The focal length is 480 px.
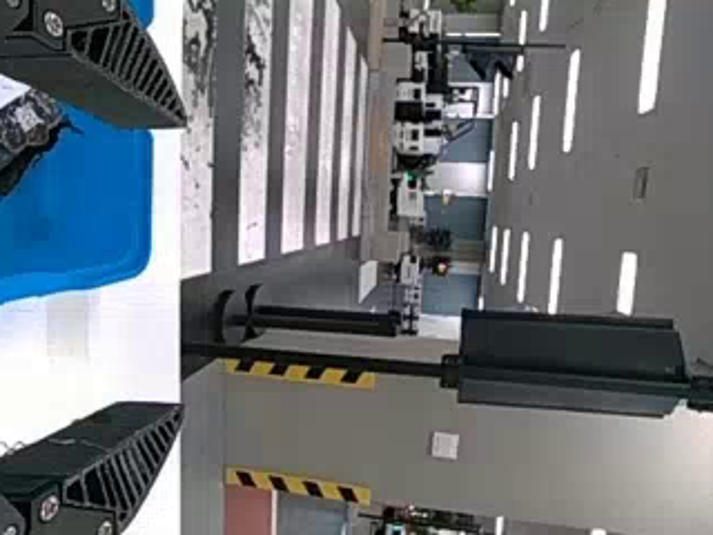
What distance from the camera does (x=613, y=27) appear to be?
496.0 centimetres

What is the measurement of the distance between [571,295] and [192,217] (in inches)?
187.79

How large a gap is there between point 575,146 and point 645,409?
16.796ft

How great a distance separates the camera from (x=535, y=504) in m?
2.360

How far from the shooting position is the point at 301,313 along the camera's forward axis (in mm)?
2835

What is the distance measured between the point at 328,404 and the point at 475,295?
9172 mm

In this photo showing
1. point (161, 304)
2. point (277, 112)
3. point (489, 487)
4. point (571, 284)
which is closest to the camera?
point (161, 304)

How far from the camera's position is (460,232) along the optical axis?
11088 millimetres

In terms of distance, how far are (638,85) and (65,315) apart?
495.6cm

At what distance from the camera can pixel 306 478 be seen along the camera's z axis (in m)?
2.540

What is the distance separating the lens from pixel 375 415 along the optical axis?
245.2 cm

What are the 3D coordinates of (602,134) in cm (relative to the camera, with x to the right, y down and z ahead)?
(260.7, -140.8, 504.8)

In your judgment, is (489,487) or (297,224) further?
(297,224)

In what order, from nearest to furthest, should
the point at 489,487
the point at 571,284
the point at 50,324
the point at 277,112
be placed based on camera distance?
the point at 50,324, the point at 489,487, the point at 277,112, the point at 571,284

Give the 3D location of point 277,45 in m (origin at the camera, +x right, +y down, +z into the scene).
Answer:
(-0.493, -1.385, 2.996)

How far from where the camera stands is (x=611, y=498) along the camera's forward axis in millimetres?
2299

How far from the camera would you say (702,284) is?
298.3cm

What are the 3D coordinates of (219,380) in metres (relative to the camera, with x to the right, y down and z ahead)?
(-0.709, 0.583, 2.502)

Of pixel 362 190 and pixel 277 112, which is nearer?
pixel 277 112

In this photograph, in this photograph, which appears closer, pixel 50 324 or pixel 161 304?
pixel 50 324

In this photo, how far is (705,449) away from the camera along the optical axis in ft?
7.259

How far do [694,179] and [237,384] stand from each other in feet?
10.480

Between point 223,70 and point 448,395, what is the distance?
1929 millimetres
